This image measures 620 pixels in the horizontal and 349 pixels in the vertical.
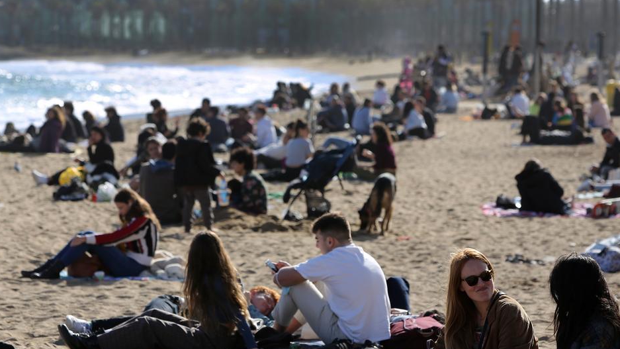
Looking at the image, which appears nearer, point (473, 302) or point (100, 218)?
point (473, 302)

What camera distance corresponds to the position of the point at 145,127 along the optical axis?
1718 cm

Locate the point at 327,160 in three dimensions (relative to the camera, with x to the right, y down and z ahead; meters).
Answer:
(0.20, -0.16, 12.33)

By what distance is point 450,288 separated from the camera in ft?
14.8

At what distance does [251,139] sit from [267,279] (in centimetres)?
1059

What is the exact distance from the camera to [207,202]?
11.3 metres

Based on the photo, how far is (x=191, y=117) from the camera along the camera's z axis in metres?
16.6

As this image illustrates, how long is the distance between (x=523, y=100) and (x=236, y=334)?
829 inches

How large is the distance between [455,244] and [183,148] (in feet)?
9.97

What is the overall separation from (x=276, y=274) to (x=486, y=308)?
1.96 m

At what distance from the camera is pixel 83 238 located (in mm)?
8644

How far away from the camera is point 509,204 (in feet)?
42.6

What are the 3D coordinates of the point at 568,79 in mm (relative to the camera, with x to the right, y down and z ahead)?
(9080, -3352, 37036)

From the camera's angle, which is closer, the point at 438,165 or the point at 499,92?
the point at 438,165

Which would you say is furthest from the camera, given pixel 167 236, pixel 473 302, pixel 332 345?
pixel 167 236

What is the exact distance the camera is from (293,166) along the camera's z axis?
15.0 m

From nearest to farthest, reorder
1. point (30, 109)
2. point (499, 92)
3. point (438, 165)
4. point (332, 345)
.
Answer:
point (332, 345)
point (438, 165)
point (499, 92)
point (30, 109)

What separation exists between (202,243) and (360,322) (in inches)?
44.5

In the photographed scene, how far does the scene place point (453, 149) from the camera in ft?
66.7

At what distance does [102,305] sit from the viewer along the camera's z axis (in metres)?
8.06

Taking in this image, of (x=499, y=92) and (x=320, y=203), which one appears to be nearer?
(x=320, y=203)

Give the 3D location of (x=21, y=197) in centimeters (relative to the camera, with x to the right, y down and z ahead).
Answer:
(-394, 31, 1439)

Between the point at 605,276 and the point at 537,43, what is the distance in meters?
22.2
